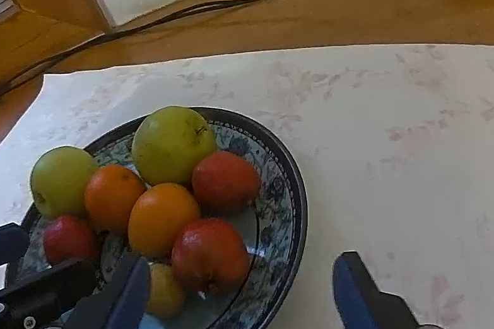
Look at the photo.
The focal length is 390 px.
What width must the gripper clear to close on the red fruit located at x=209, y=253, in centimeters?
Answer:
3.2 cm, roughly.
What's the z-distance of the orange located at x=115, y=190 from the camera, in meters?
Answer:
Roughly 0.187 m.
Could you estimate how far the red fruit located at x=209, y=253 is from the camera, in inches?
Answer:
Somewhere near 5.9 in.
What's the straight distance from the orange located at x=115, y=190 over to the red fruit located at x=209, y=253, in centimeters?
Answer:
About 6.6 cm, straight-line.
